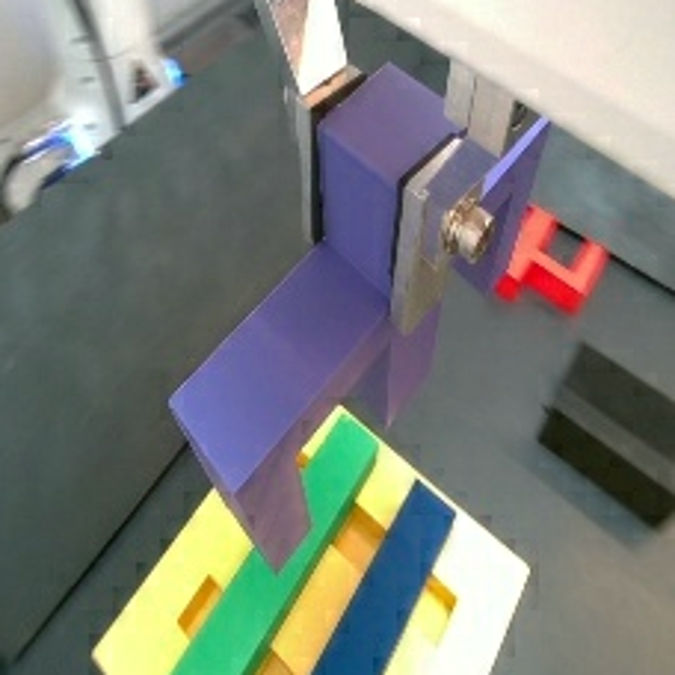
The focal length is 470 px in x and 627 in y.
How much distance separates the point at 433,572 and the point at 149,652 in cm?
21.0

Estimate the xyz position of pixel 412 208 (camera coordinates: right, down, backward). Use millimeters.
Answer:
(20, -26, -126)

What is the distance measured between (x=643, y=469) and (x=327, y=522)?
274 millimetres

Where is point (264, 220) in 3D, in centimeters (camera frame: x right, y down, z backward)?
(-7.9, -9.5, -50.6)

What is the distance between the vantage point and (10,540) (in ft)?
1.192

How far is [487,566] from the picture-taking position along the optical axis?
0.348m

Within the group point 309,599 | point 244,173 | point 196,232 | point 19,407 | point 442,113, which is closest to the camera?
point 442,113

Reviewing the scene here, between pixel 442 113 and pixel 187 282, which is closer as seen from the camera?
pixel 442 113

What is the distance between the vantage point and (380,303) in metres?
0.159

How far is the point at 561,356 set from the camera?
50.3 centimetres

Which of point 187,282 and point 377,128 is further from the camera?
point 187,282

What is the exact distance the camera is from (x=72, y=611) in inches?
15.22

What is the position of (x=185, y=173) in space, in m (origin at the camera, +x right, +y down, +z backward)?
(-0.148, -0.120, -0.454)

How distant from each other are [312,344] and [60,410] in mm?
326

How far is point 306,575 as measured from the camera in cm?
33.4

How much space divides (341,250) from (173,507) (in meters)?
0.336

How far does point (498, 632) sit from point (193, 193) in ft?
1.286

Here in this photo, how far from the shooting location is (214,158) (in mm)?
472

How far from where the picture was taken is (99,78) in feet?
1.721

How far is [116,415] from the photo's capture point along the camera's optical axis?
1.351ft

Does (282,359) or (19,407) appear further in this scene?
(19,407)

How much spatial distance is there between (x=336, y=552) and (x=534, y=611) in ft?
0.577

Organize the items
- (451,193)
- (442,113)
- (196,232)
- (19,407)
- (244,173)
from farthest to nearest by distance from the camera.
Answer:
(244,173)
(196,232)
(19,407)
(442,113)
(451,193)
